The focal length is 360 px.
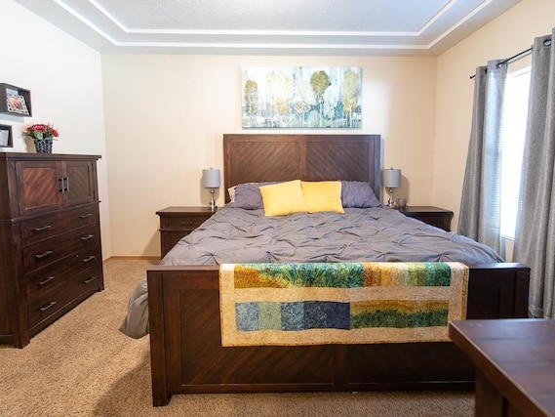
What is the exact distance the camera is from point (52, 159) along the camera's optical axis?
2.61 meters

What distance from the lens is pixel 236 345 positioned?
1.67m

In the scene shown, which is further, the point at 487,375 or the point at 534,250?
the point at 534,250

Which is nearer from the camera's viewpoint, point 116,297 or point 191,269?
point 191,269

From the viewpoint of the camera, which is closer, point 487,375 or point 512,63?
point 487,375

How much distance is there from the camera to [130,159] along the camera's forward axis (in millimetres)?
4242

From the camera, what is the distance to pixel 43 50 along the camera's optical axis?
3126 millimetres

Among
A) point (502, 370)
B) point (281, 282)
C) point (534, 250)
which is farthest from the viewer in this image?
point (534, 250)

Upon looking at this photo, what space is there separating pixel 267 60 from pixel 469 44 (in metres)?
2.11

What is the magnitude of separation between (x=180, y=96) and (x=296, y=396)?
350cm

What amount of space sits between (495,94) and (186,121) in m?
3.14

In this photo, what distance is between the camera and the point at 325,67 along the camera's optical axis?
13.7 ft

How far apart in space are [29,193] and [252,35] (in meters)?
2.53

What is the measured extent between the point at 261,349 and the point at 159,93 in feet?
11.3

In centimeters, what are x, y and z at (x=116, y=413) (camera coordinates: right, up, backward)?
(-77, -98, -169)

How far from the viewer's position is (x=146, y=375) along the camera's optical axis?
201 cm

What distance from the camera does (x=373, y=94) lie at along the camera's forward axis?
429 centimetres

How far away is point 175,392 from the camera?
1726mm

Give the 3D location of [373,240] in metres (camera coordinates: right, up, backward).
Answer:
(0.58, -0.20, -2.20)

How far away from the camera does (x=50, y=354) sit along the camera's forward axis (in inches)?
87.1

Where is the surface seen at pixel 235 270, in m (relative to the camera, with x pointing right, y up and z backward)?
(-0.19, -0.28, -1.64)

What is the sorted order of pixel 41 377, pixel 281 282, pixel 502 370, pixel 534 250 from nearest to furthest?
pixel 502 370, pixel 281 282, pixel 41 377, pixel 534 250

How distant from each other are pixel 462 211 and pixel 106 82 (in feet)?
13.6
